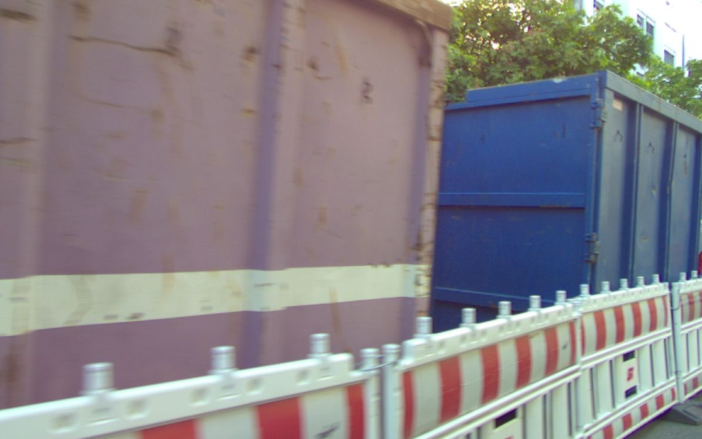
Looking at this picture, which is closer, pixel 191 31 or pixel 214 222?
pixel 191 31

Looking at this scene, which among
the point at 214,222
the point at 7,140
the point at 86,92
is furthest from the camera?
the point at 214,222

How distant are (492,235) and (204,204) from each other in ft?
11.2

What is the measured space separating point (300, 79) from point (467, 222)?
3.10 metres

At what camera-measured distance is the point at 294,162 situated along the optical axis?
2495 mm

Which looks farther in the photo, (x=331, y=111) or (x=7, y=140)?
(x=331, y=111)

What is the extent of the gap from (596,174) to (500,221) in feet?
2.47

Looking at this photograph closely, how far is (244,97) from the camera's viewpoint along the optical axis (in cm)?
223

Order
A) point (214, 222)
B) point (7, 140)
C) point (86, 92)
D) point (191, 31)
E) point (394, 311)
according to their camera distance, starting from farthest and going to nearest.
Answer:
point (394, 311), point (214, 222), point (191, 31), point (86, 92), point (7, 140)

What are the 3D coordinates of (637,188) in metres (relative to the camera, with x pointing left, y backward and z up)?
(-2.16, -5.26, 0.23)

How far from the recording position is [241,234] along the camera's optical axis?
2.32 m

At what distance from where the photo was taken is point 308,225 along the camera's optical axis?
2560mm

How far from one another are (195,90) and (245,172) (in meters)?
0.41

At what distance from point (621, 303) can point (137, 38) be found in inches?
162

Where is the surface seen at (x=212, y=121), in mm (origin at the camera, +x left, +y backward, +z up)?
(475, -2098, 323)

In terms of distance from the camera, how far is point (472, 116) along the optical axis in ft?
17.3

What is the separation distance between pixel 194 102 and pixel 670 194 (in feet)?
17.0

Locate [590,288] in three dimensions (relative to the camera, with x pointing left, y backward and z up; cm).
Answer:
(-162, -468, -46)

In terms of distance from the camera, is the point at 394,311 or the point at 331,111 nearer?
the point at 331,111

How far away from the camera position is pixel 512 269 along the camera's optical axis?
5.05 meters

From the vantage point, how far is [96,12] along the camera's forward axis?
1.66 metres

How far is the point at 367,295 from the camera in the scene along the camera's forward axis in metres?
5.86

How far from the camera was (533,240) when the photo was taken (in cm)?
495
